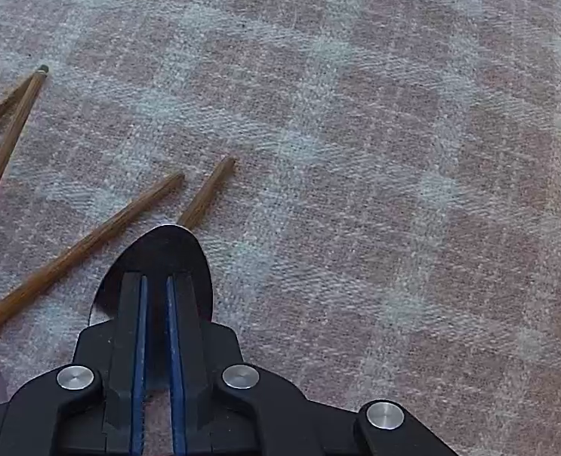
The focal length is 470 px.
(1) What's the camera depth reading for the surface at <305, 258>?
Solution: 13.9 cm.
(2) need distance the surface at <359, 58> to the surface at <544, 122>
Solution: 7.5 cm.
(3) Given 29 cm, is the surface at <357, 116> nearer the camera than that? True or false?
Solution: True.
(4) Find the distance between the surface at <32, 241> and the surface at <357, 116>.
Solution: 11.5 cm.
